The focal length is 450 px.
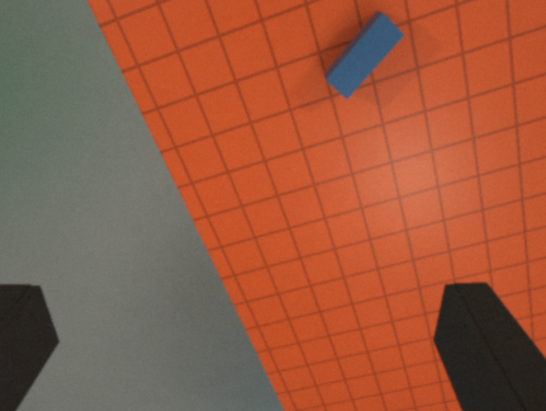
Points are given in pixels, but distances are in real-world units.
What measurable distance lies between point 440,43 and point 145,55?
186 millimetres

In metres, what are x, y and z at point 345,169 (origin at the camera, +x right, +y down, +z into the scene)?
(0.052, -0.025, 0.322)

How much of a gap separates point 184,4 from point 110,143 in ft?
2.850

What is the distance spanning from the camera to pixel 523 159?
1.022 feet

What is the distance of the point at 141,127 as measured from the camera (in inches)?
41.98

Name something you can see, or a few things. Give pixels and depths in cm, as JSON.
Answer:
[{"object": "block", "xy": [362, 53], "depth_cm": 26.7}]

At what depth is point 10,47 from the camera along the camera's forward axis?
3.308 feet

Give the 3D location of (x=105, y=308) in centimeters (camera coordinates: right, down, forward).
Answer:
(-48.7, 30.2, 130.2)

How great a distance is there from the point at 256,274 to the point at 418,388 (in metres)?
0.198

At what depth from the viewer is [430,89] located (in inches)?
11.65

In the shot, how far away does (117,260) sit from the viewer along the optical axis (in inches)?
48.35

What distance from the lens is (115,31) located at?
0.292m

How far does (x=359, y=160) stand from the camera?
0.319 m

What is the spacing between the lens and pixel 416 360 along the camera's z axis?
15.58 inches
